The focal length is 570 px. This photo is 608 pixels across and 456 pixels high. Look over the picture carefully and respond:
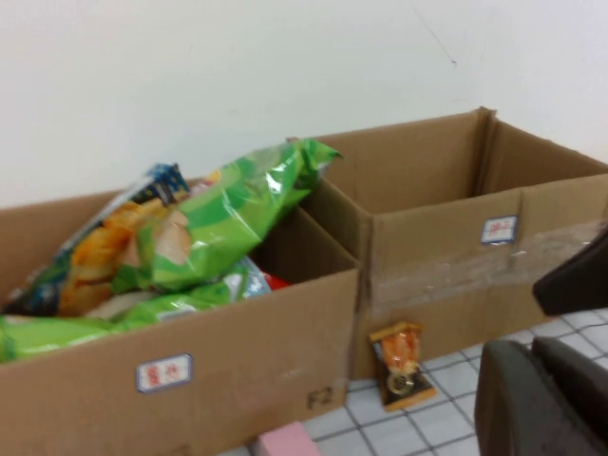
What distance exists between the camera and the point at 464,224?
493 mm

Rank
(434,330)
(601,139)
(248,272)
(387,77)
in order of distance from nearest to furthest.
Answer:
(248,272), (434,330), (387,77), (601,139)

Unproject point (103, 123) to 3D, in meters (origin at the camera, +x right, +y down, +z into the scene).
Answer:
(-0.185, -0.106, 0.543)

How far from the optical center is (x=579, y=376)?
0.094 metres

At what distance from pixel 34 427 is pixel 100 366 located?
0.186 feet

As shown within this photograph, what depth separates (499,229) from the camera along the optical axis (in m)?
0.513

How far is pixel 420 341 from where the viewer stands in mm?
564

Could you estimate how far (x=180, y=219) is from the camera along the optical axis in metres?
0.433

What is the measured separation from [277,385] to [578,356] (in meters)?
0.387

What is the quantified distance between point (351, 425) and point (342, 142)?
28.7 centimetres

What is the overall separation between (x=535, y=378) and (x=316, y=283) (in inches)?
13.54

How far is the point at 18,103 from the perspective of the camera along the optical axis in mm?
506

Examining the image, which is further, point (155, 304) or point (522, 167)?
point (522, 167)

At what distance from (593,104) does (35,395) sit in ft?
2.526

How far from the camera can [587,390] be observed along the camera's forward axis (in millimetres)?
91

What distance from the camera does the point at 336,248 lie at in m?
0.491

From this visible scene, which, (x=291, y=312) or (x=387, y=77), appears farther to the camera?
(x=387, y=77)

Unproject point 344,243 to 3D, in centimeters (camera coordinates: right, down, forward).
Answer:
(3.8, 0.7, 49.2)

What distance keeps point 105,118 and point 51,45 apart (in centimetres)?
7.7

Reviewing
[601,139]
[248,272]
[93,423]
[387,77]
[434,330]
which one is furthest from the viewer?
[601,139]

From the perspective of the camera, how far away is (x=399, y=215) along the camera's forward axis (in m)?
0.464

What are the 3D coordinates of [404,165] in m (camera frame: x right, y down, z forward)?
(0.121, -0.081, 0.667)

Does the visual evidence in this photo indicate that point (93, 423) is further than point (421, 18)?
No
